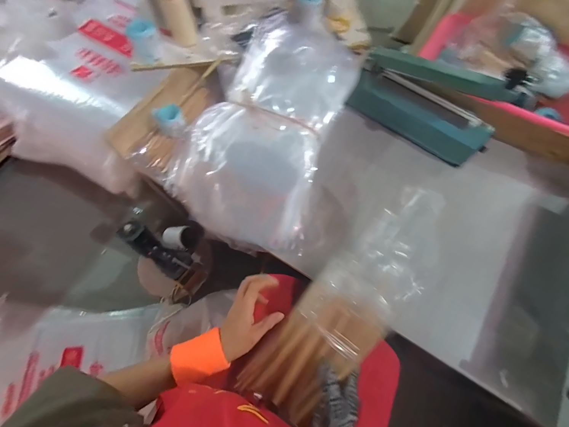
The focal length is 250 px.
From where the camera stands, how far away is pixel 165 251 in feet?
2.328

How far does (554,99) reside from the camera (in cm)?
59.0

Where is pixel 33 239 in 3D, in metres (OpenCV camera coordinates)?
(-1.003, 0.106, 1.007)

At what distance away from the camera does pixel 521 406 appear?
376 mm

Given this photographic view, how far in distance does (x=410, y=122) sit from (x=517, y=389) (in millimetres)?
505

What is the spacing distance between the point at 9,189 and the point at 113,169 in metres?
0.697

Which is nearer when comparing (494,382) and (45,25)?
(494,382)

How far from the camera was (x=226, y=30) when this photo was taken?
52.9cm

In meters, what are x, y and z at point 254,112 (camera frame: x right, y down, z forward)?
(-0.059, -0.201, 0.500)

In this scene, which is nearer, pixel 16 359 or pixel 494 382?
pixel 494 382

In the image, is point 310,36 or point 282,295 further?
point 310,36

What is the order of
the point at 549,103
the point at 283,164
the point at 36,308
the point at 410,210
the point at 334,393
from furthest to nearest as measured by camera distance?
the point at 36,308, the point at 549,103, the point at 283,164, the point at 410,210, the point at 334,393

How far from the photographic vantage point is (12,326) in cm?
94.1

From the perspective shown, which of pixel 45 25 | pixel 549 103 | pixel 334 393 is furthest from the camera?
pixel 45 25

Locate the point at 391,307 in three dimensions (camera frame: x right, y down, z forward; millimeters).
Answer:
(160, 140, 376)

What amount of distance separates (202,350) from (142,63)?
0.595m

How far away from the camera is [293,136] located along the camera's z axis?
474 mm

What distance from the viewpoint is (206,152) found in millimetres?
467

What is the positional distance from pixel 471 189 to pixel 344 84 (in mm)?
337

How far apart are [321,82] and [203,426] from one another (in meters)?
0.551

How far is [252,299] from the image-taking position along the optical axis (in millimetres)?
392

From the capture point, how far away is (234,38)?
0.540m

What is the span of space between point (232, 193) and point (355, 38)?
1.594 ft
